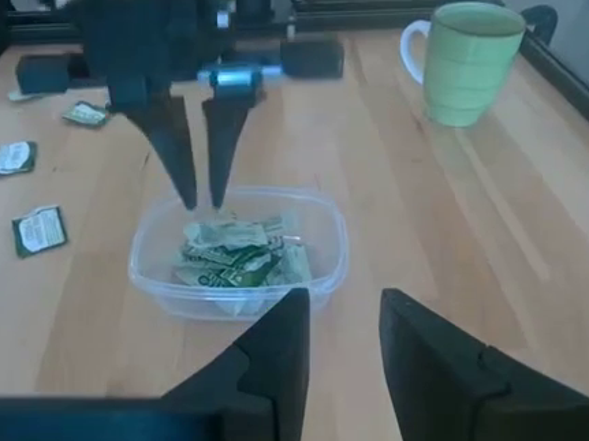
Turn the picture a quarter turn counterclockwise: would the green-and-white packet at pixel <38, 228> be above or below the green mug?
below
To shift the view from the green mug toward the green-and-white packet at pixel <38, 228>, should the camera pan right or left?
left
